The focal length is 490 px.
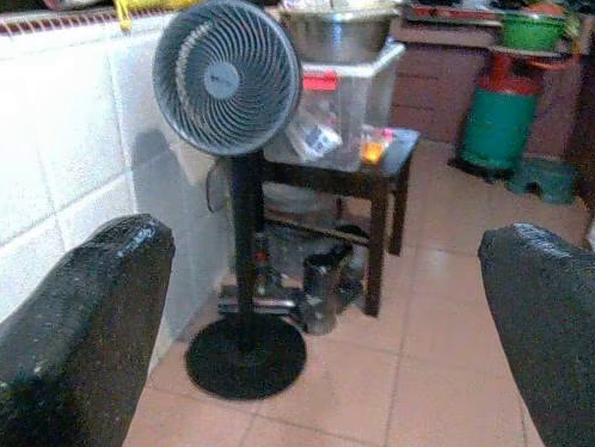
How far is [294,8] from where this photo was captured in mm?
1051

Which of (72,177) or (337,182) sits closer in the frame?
(72,177)

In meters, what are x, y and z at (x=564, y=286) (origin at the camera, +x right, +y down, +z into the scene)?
(0.040, 0.009, 0.072)

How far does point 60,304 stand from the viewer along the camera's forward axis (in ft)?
0.213

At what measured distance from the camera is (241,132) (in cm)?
80.4

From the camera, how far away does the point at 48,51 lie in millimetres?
709

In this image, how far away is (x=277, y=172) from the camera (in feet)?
3.901

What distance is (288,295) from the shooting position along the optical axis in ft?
4.348

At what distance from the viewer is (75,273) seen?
0.240 ft

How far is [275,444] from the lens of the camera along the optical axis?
38.39 inches

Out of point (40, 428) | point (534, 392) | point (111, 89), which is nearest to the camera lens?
point (40, 428)

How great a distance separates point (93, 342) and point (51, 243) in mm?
795

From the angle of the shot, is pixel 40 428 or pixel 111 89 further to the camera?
pixel 111 89

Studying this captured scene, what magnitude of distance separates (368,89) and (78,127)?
57.6cm

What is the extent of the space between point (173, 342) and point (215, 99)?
0.667 meters

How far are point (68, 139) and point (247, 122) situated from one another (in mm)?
282

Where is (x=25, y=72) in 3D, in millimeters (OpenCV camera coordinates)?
(-374, -208, 677)

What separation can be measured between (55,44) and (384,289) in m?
1.041

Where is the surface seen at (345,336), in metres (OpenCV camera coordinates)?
(0.124, 0.291, 1.254)

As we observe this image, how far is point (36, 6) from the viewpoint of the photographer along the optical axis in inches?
29.16

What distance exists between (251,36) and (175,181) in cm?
41.8

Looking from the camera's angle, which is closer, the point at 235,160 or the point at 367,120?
the point at 235,160

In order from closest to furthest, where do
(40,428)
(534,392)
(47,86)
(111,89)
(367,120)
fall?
(40,428), (534,392), (47,86), (111,89), (367,120)
